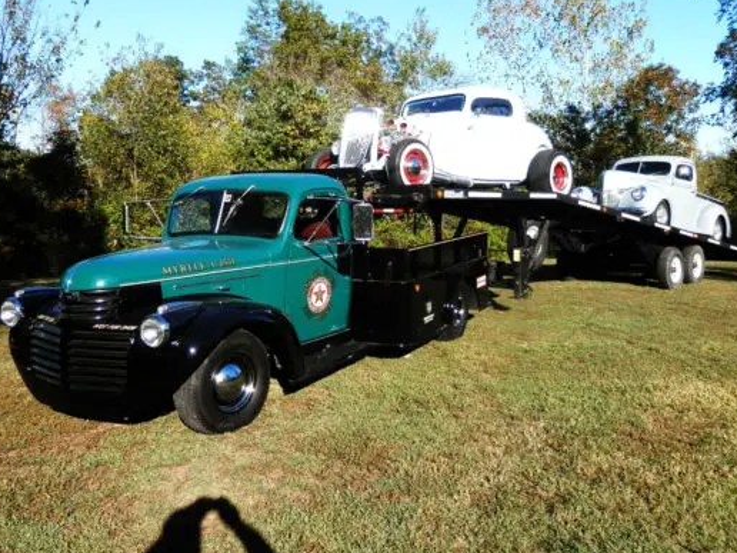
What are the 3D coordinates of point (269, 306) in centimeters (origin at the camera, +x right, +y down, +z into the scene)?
(-73, 22, 440)

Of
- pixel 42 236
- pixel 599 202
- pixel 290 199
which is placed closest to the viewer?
pixel 290 199

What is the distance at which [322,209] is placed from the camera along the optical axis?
5.45m

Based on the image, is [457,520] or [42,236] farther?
[42,236]

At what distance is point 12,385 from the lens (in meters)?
5.44

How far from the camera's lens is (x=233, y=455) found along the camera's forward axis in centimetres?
391

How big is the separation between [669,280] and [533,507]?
9037mm

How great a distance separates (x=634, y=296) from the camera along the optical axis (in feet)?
32.8

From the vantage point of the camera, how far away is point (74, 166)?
48.9 ft

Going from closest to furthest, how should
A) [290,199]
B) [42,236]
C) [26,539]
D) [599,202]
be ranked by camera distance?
1. [26,539]
2. [290,199]
3. [599,202]
4. [42,236]

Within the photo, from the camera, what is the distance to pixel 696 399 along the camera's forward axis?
4.74 m

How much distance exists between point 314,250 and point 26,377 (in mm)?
2317

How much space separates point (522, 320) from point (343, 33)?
31012 mm

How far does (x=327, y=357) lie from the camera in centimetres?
504

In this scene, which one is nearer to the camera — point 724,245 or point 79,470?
point 79,470

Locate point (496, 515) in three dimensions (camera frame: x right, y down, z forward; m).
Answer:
(0.67, 1.24, 3.09)

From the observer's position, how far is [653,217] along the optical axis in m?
10.5

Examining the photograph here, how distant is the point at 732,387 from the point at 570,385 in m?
1.36

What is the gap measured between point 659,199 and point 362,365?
7773mm

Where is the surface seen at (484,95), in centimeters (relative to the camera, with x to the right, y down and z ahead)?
(157, -245, 780)

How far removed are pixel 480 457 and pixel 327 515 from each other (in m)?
1.13

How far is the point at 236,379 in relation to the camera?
419cm

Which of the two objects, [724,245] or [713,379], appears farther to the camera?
[724,245]
